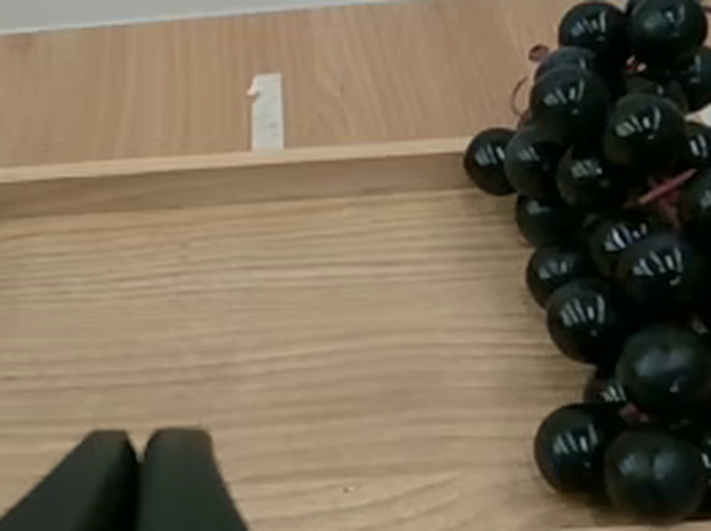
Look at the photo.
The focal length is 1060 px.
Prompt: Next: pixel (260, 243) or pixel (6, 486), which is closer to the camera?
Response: pixel (6, 486)

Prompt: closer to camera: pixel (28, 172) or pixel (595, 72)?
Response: pixel (595, 72)

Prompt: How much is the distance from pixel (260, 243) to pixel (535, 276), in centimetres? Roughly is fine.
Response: 9 centimetres

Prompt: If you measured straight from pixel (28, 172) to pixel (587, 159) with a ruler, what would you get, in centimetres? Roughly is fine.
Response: 18 centimetres

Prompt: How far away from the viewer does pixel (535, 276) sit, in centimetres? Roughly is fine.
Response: 29 centimetres

